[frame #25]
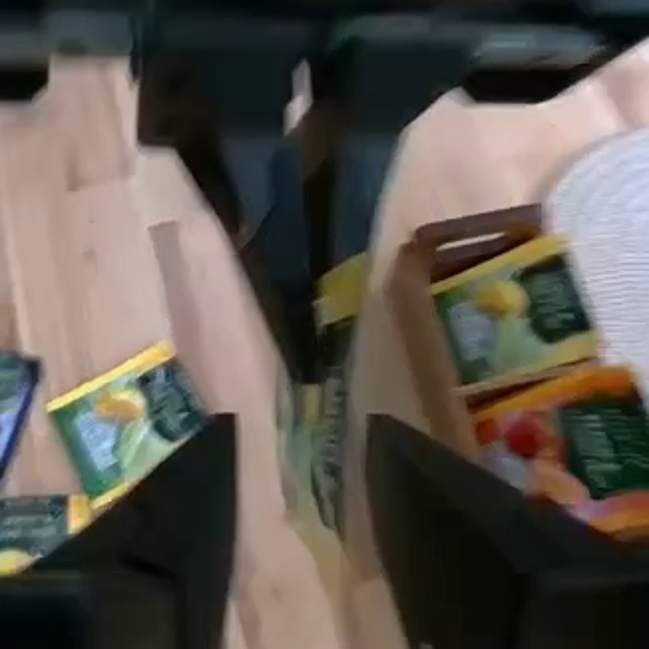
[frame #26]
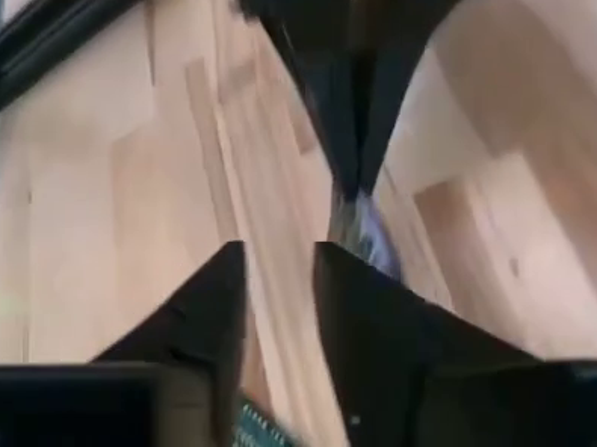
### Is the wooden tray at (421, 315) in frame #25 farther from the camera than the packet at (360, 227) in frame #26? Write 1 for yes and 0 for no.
1

